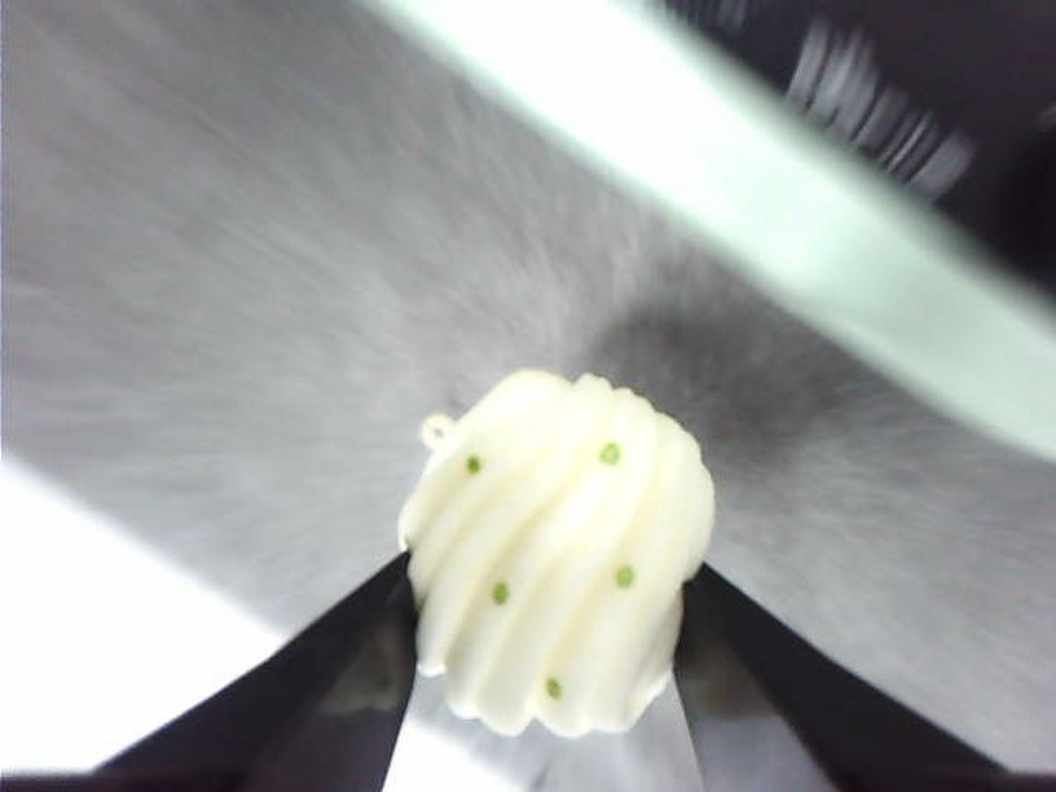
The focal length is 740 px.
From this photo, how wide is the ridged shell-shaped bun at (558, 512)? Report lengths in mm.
About 41 millimeters across.
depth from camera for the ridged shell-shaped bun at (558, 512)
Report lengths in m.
It's about 0.100 meters away.
